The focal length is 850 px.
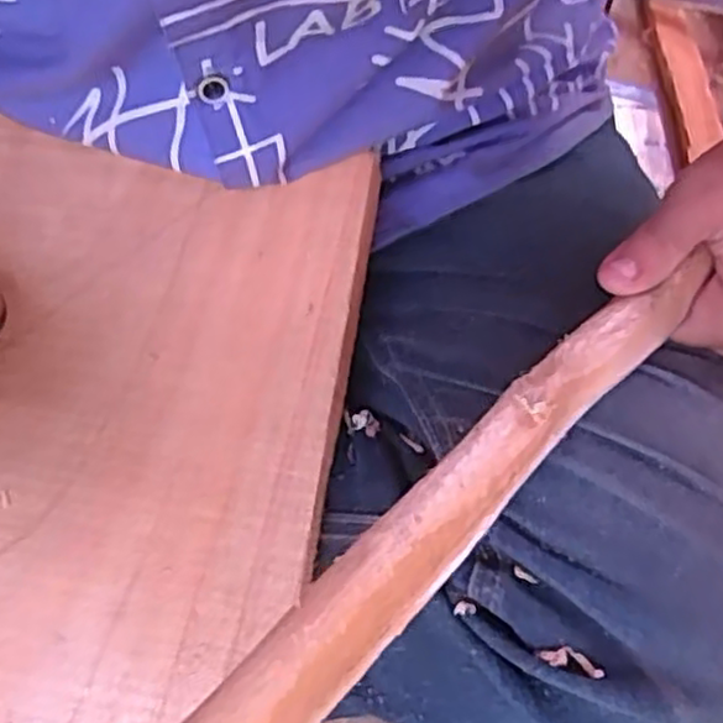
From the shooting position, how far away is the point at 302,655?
0.21m

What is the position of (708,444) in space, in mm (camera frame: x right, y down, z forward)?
(120, 29, 300)

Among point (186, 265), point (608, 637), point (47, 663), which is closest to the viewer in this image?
point (608, 637)

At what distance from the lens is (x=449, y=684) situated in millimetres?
301

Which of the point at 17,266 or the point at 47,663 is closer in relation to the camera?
the point at 47,663

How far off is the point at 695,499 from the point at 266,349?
0.17m

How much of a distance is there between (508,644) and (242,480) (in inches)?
4.51

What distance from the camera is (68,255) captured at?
0.35m

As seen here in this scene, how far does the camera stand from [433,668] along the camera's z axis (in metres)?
0.30

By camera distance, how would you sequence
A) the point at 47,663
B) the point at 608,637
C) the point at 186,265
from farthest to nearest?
the point at 186,265 → the point at 47,663 → the point at 608,637

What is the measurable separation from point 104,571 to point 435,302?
172mm

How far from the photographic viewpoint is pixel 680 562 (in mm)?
273

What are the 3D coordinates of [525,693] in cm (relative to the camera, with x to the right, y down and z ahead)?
(5.3, 10.8, 27.9)

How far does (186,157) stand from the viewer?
0.34m

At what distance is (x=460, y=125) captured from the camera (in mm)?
390

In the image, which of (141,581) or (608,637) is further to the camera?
(141,581)

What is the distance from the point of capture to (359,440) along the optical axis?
346mm

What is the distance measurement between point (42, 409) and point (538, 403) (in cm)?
20.0

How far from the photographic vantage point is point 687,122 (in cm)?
62.8

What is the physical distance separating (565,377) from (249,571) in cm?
14.0

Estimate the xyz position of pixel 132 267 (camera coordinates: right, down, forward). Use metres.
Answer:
(-0.096, -0.039, 0.351)

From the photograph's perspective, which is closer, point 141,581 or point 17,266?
point 141,581
